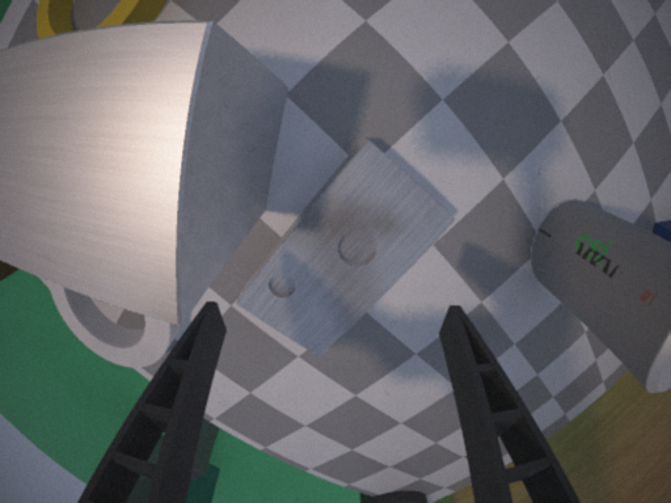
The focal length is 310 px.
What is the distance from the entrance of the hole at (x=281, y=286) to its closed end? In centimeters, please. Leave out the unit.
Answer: 0.4
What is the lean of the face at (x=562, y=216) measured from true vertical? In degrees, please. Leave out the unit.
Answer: 0
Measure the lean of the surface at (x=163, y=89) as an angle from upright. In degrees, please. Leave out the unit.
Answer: 90
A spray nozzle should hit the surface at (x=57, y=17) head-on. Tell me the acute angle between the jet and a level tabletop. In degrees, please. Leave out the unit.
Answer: 0
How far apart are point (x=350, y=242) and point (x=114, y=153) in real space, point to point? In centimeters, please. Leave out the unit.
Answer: 12.0
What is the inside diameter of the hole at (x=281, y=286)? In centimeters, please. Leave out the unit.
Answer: 1.4
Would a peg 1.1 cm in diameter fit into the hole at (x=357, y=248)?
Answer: Yes
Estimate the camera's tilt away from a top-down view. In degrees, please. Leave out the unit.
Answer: 22
